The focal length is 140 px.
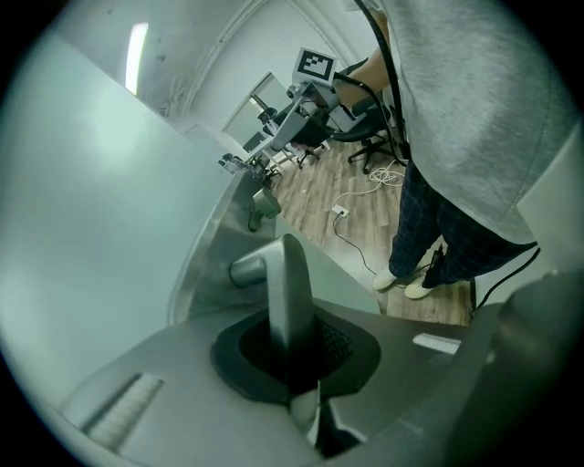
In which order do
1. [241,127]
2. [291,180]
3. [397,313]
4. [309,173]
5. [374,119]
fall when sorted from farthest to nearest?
[241,127]
[291,180]
[309,173]
[374,119]
[397,313]

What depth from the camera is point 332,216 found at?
4.315 feet

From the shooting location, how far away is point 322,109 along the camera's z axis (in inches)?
7.80

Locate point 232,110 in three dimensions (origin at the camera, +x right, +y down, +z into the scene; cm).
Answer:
(-130.0, -268.2, 230.2)

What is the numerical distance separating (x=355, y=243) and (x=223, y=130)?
3.891 m

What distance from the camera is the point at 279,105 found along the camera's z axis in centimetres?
210.1

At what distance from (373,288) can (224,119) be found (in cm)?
405.5

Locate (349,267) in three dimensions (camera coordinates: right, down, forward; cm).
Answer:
(43.9, 26.8, 96.2)

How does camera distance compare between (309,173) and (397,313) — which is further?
(309,173)

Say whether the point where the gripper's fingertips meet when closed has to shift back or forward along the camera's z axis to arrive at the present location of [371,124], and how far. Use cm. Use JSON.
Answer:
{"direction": "forward", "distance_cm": 79.3}

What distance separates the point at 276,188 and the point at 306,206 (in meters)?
1.117

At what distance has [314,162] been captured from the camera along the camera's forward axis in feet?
6.935

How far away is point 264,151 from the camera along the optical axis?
8.222 feet

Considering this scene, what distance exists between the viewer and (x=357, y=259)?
955 millimetres

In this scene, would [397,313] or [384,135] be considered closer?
[397,313]

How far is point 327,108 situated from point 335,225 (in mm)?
1117

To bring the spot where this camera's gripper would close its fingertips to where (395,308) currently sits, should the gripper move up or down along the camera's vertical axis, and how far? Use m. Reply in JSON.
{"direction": "down", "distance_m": 0.407}

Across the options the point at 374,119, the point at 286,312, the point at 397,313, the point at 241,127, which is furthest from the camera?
the point at 241,127

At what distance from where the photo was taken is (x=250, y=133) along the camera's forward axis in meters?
2.760

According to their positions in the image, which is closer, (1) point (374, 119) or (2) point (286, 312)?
(2) point (286, 312)

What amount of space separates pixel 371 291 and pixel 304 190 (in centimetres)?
150.9

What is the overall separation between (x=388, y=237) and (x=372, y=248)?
0.457 ft

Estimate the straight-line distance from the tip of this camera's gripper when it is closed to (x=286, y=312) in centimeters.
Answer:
4.2

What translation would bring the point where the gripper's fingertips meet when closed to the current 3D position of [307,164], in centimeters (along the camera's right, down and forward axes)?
(26.9, -123.0, 213.0)

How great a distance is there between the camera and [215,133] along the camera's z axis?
2.811 meters

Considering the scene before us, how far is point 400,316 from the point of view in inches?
23.55

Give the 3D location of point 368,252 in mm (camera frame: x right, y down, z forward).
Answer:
(567, 150, 927)
